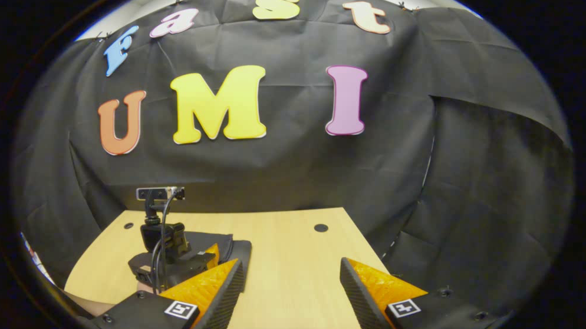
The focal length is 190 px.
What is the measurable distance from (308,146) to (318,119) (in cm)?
11.8

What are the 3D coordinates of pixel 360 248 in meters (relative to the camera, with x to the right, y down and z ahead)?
(0.232, 0.316, 0.554)

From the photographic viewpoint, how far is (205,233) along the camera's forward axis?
59.3 cm

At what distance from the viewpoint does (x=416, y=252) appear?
2.518 feet

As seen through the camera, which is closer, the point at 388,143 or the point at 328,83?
the point at 328,83

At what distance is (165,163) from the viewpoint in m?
0.616

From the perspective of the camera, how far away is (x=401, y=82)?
654mm

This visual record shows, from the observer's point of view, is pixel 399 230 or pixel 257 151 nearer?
pixel 257 151

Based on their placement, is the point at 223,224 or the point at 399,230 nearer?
the point at 223,224

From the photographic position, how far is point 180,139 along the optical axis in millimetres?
597

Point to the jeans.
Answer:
(240, 251)

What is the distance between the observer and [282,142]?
658 mm

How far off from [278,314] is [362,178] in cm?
67.1

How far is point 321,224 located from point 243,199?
1.071 ft

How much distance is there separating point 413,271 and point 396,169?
69.5 cm

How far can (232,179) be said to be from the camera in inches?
26.63

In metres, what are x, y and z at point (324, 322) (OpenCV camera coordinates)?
(0.072, 0.391, 0.270)

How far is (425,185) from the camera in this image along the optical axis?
2.511 ft
